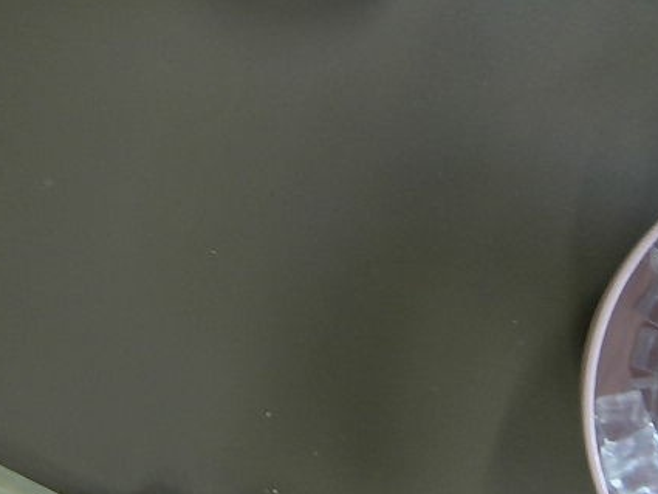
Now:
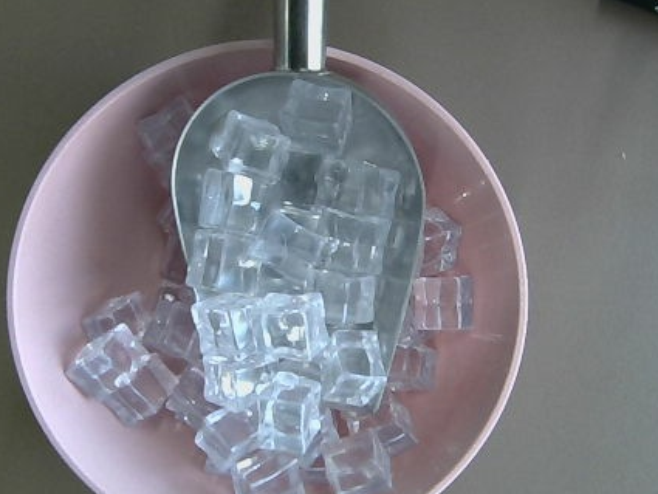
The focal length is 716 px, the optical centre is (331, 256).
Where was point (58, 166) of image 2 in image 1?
[630, 269]
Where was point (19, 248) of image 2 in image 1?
[594, 353]
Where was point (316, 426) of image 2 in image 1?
out of view
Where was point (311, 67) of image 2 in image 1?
out of view
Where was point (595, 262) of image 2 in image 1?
out of view
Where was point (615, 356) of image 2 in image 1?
out of view
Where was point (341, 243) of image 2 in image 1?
out of view
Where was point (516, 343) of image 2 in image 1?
out of view
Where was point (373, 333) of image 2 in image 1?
out of view
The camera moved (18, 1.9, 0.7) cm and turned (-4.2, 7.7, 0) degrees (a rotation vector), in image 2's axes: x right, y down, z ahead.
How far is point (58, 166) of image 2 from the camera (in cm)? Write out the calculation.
Same point in image 1: (630, 269)
Lens distortion: small
Corrected for the turn = (630, 269) rotated by (4.2, -7.7, 0) degrees = (523, 217)
Shift in x = 523 - 58 = 465 px
Pixels from centre = 523 - 331 = 192 px
Depth = (focal length × move right - pixels from centre × move ahead) / shift = (716 × 18 - 192 × 0.7) / 465 = (12888 - 134.4) / 465 = 12753.6 / 465 = 27.4 cm
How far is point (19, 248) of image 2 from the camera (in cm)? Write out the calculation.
Same point in image 1: (594, 353)
Lens distortion: small
Corrected for the turn = (594, 353) rotated by (4.2, -7.7, 0) degrees = (488, 297)
Shift in x = 488 - 19 = 469 px
Pixels from centre = 488 - 331 = 157 px
Depth = (focal length × move right - pixels from centre × move ahead) / shift = (716 × 18 - 157 × 0.7) / 469 = (12888 - 109.9) / 469 = 12778.1 / 469 = 27.2 cm
